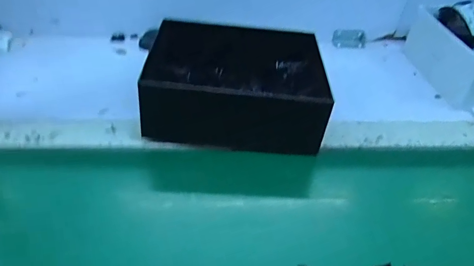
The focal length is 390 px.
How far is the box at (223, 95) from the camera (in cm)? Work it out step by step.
Edge pixels: (137, 81), (333, 99)
True size ≈ 28.1 cm
Size in the image = √((333 − 137)² + (99 − 81)²) = 197 px
Distance = focal length × true size / size in the image = 390 × 28.1 / 197 = 55.6 cm
